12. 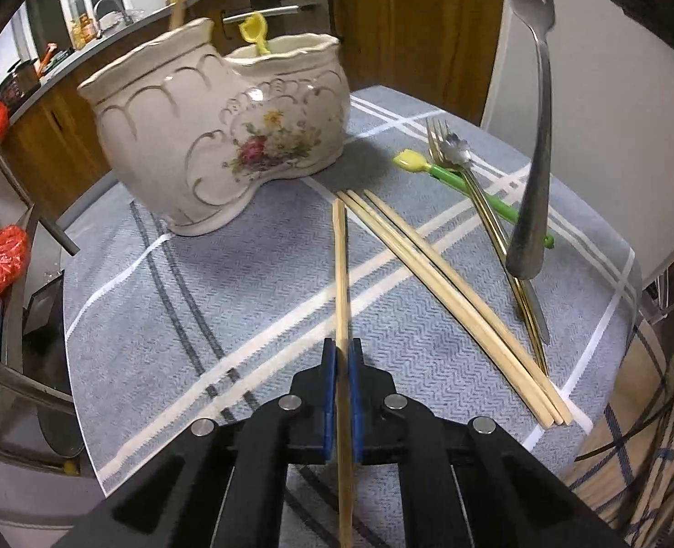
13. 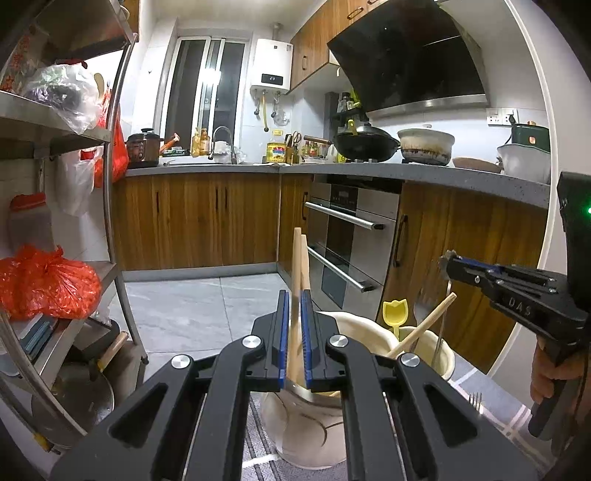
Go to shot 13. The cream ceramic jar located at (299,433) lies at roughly 9.6 cm from the camera.
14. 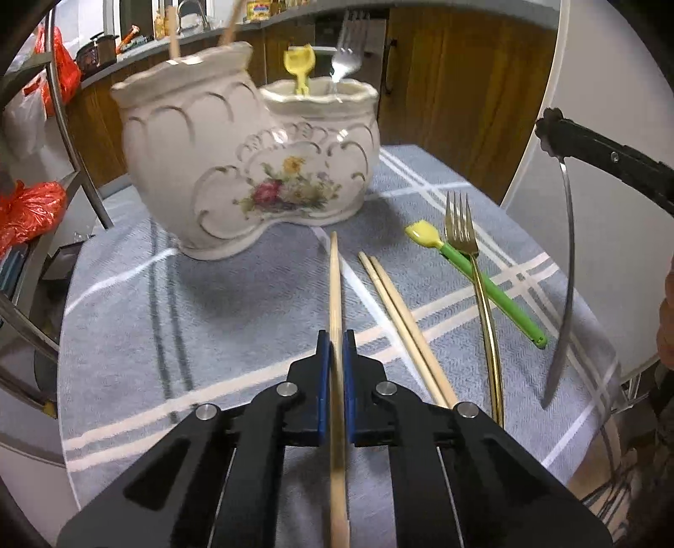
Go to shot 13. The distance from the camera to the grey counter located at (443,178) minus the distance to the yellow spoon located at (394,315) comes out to 22.3 cm.
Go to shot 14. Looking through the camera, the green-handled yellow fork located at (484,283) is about 16.2 cm away.
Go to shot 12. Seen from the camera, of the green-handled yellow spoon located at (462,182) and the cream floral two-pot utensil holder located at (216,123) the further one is the green-handled yellow spoon.
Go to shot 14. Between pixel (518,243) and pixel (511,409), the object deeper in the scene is pixel (518,243).
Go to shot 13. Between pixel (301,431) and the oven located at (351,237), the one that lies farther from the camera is the oven located at (351,237).
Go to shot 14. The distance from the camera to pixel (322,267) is 17.1 cm.
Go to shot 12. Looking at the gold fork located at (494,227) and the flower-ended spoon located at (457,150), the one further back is the flower-ended spoon.
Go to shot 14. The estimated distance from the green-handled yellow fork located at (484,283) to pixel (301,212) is 14.1 cm.
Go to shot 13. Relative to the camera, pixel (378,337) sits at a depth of 14.0 cm.
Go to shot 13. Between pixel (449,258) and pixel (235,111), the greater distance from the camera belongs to pixel (235,111).
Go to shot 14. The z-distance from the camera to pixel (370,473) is 9.5 cm.
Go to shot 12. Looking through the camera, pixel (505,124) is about 26.4 cm away.
